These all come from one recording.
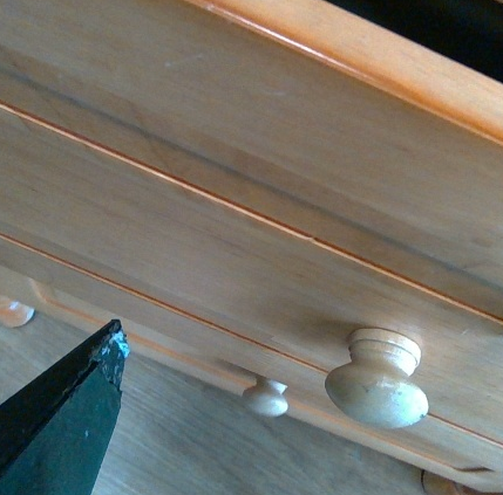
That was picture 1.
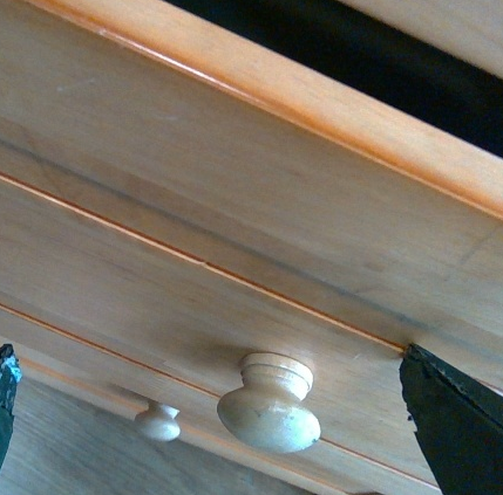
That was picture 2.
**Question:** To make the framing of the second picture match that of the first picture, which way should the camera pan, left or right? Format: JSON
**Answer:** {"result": "left"}

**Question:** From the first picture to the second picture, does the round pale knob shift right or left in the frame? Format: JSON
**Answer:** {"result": "left"}

